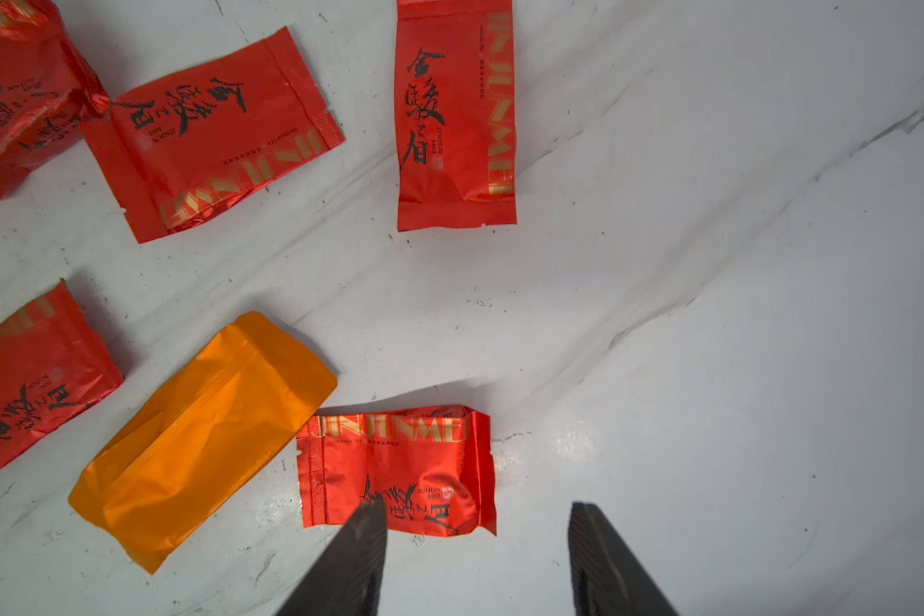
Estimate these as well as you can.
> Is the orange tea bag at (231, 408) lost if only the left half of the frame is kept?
no
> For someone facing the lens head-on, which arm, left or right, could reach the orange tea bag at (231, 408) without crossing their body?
right
